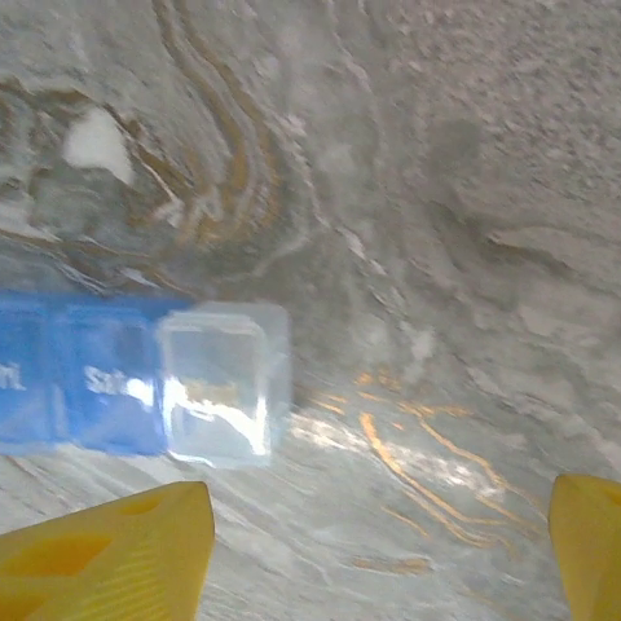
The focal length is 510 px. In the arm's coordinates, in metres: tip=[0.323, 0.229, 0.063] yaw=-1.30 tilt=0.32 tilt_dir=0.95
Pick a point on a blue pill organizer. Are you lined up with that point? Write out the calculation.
Blue pill organizer: at (119, 375)
Where the gripper would land: (415, 405)
Offset right in the image ≈ -0.072 m
Offset up in the image ≈ 0.013 m
Image right, in the arm's axes = (cos(yaw), sin(yaw)) = (cos(-1.30), sin(-1.30)) = (0.267, -0.964)
Image up, in the arm's axes = (-sin(yaw), cos(yaw)) = (0.964, 0.267)
Move = offset right × image right + offset up × image up = -0.072 × (0.267, -0.964) + 0.013 × (0.964, 0.267) = (-0.007, 0.073) m
Goal = tip + move = (0.323, 0.229) + (-0.007, 0.073) = (0.316, 0.302) m
Length of the move = √((-0.007)² + 0.073²) = 0.073 m
Lined up (within 0.02 m)? 0.073 ≥ 0.02, so no
